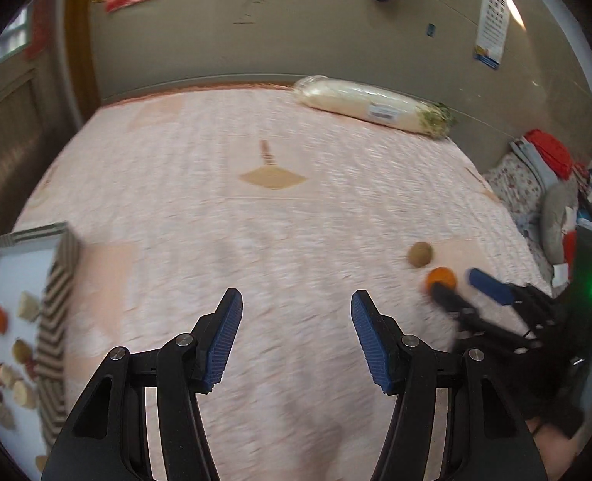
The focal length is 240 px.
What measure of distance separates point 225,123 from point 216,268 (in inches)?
10.01

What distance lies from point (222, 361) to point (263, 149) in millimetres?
272

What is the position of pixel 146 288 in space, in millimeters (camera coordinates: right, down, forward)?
(-123, 40, 165)

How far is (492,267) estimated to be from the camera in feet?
0.73

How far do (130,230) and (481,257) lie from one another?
1.311ft

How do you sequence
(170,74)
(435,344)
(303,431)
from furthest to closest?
(170,74)
(435,344)
(303,431)

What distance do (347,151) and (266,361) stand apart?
0.942 feet

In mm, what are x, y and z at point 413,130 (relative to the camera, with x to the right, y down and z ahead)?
(229, -213, 384)

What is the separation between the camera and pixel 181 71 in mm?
484

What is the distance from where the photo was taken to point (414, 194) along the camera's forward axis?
0.926 ft

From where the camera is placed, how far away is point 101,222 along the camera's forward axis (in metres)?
0.19

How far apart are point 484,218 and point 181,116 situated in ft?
1.71

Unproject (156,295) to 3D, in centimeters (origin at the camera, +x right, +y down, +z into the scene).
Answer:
(-11.2, 4.5, 16.3)

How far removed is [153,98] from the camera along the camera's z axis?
1.283 feet

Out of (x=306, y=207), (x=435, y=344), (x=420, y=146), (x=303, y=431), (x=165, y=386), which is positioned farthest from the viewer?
(x=420, y=146)

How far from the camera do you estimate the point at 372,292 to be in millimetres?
192

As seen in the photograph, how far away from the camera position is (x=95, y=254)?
0.17 m

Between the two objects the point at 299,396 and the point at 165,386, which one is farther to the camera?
the point at 299,396

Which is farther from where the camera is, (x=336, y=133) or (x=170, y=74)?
(x=170, y=74)

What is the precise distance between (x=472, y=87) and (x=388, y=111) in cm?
69.0

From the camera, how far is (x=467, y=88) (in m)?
0.60

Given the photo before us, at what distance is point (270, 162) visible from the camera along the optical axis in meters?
0.28
